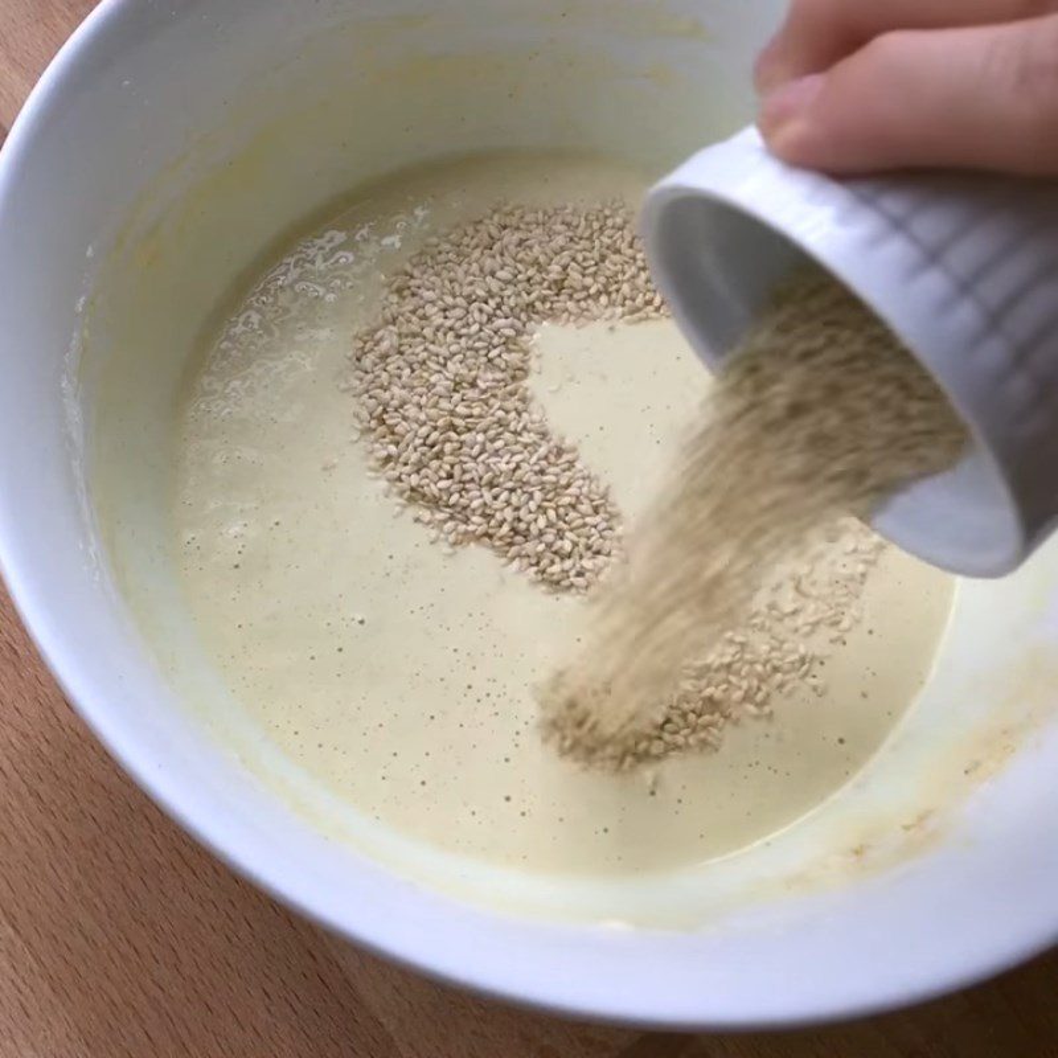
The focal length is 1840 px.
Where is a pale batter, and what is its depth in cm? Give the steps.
Pixel: (460, 620)
Edges: (217, 340), (757, 837)
Apparent size = √((757 − 217)² + (837 − 340)²) = 734 px
True size ≈ 13.3 cm
Depth = focal length × true size ÷ apparent size = 1840 × 13.3 ÷ 734 = 33.3 cm
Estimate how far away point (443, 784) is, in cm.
31.9
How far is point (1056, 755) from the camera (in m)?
0.288
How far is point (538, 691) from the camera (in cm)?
32.7
